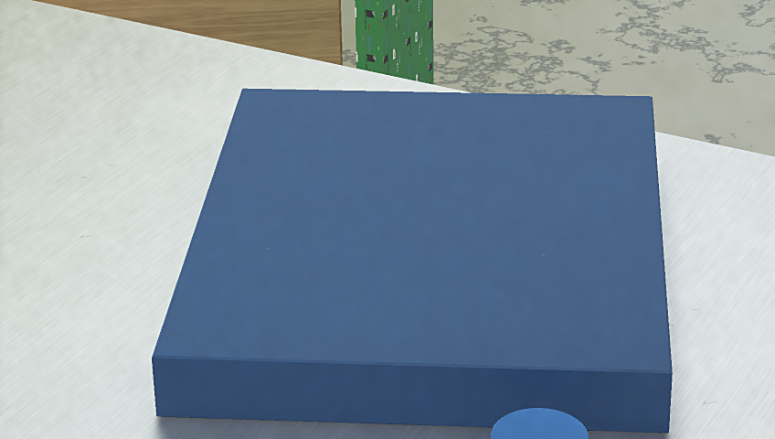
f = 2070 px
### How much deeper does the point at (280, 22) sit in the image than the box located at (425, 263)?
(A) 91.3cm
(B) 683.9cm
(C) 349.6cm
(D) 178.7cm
D

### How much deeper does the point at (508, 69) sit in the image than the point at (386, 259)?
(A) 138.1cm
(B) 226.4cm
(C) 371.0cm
B

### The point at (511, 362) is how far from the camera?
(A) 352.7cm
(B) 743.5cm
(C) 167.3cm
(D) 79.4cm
D

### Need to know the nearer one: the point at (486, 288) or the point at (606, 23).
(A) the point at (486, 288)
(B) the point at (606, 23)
A

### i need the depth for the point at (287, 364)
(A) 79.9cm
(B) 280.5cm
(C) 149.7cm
A

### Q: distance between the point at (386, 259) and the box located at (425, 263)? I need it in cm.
1.7cm

